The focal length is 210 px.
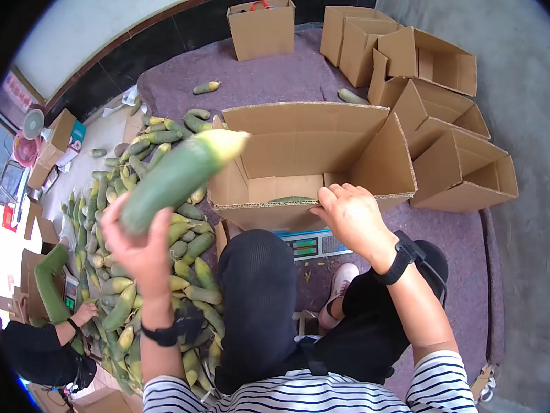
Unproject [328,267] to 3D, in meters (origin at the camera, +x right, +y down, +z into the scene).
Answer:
(0.184, 0.211, 0.698)

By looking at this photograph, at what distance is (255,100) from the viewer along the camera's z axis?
0.936 m

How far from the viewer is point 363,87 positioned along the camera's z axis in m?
0.890

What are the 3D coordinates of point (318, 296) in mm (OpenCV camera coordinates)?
(146, 309, 672)

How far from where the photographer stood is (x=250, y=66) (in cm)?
100.7

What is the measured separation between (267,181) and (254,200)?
7.1 centimetres

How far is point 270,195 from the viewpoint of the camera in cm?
65.7

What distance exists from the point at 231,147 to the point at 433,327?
0.387 meters

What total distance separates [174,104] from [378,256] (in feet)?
3.915

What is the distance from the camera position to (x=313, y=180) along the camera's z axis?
26.43 inches

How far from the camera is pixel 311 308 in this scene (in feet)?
2.154

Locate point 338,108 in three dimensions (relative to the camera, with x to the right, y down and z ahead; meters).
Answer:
(0.119, -0.192, 0.368)

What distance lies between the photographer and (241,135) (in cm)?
27.1

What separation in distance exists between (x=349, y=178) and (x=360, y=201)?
16.01 inches

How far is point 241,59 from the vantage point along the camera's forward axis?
3.372 feet

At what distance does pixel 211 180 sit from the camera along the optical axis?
32.3cm
